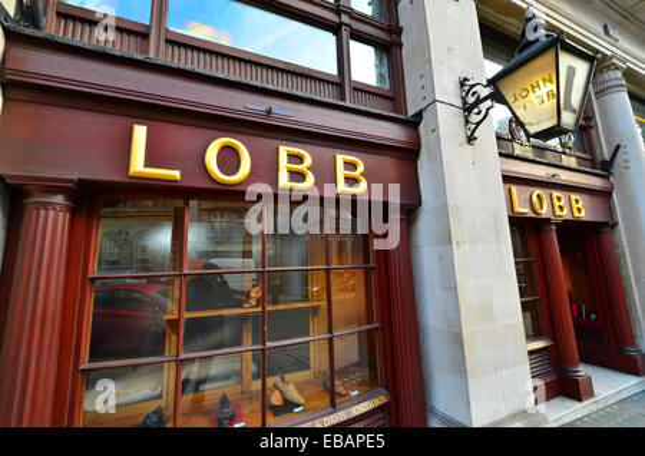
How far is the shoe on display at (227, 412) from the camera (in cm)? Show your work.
Opposite edges: (225, 393), (221, 426)
True span ≈ 30.9 cm
Span in pixels = sqrt((225 - 221)^2 + (426 - 393)^2) = 33 px
Focal length ≈ 270 px
Distance = focal length * true span / span in pixels = 270 * 30.9 / 33 = 252.8 cm
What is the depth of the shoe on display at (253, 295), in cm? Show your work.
Opposite edges: (260, 284), (250, 307)
True span ≈ 28.1 cm
Span in pixels = sqrt((260 - 250)^2 + (307 - 284)^2) = 25 px
Distance = focal length * true span / span in pixels = 270 * 28.1 / 25 = 303.5 cm
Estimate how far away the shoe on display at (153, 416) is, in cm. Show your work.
Opposite edges: (135, 424), (167, 424)
True span ≈ 27.5 cm
Span in pixels = 167 - 135 = 32 px
Distance = focal length * true span / span in pixels = 270 * 27.5 / 32 = 232.0 cm
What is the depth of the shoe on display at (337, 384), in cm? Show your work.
Opposite edges: (322, 379), (347, 393)
True span ≈ 30.9 cm
Span in pixels = sqrt((347 - 322)^2 + (393 - 379)^2) = 29 px
Distance = focal length * true span / span in pixels = 270 * 30.9 / 29 = 287.7 cm
